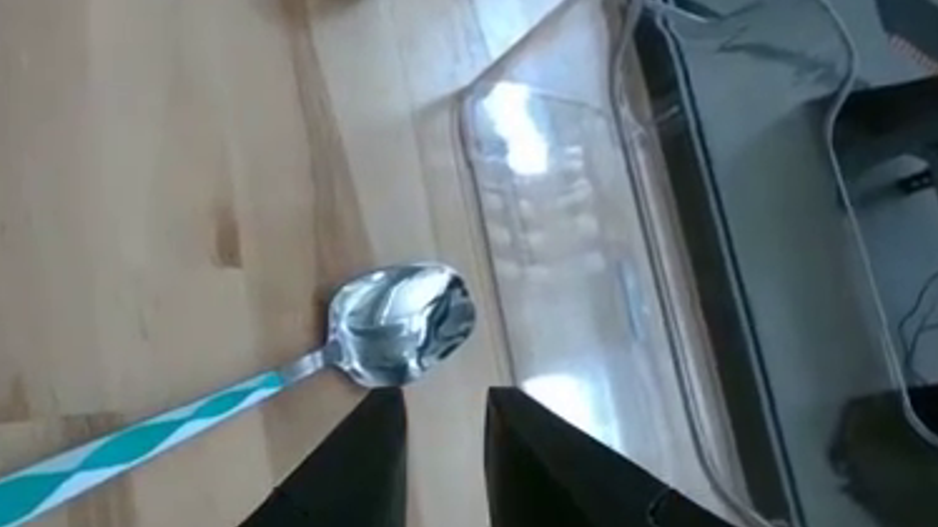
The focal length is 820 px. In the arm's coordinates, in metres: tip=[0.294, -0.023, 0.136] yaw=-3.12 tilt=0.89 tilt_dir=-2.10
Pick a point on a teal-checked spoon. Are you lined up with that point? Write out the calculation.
Teal-checked spoon: at (89, 483)
Where the gripper would land if lowered vertically: (125, 516)
Gap right in the image ≈ -0.014 m
Gap up in the image ≈ 0.007 m
Image right, in the arm's axes = (cos(yaw), sin(yaw)) = (cos(-3.12), sin(-3.12)) = (-1.000, -0.022)
Image up, in the arm's axes = (-sin(yaw), cos(yaw)) = (0.022, -1.000)
Move = gap right * image right + gap up * image up = -0.014 * (-1.000, -0.022) + 0.007 * (0.022, -1.000) = (0.014, -0.007) m
Goal = tip + move = (0.294, -0.023) + (0.014, -0.007) = (0.308, -0.030) m
Distance to move = sqrt(0.014^2 + (-0.007)^2) = 0.016 m
Lined up (within 0.02 m)? 0.016 < 0.02, so yes
